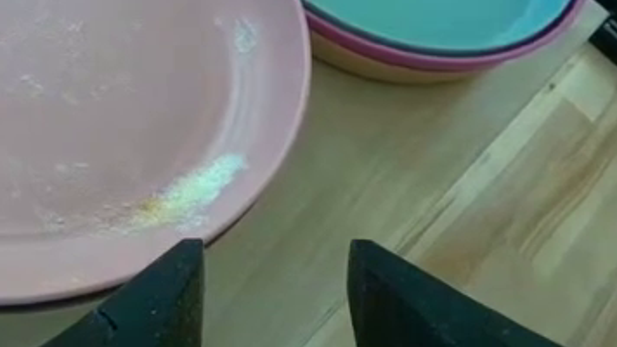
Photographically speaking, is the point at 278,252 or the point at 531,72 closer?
the point at 278,252

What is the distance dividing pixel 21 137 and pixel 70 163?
0.02 meters

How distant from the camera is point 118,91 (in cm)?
18.9

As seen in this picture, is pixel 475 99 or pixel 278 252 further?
pixel 475 99

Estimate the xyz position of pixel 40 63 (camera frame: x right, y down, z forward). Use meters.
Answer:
(-0.092, -0.038, 0.182)

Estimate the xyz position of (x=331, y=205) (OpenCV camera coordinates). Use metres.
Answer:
(0.009, 0.013, 0.233)

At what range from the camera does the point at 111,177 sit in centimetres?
17.4

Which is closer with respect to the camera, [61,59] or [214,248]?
[61,59]

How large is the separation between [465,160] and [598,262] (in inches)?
10.47

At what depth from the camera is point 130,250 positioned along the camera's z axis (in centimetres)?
15.2

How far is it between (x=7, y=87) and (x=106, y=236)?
63mm

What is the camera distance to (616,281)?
470 mm

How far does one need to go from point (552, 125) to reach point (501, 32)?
0.27 m

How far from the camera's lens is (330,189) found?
0.775ft

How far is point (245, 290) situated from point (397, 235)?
71mm

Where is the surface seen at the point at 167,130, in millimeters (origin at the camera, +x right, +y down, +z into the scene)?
(-49, -15, 189)

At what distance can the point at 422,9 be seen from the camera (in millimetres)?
288

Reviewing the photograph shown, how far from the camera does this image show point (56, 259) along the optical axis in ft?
0.48

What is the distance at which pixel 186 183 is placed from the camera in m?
0.18

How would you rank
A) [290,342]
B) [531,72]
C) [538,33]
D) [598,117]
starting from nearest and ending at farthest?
[290,342], [538,33], [531,72], [598,117]

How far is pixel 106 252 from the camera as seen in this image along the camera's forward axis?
0.496ft

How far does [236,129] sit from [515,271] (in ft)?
1.03

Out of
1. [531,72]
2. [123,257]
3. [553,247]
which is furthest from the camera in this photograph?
[553,247]
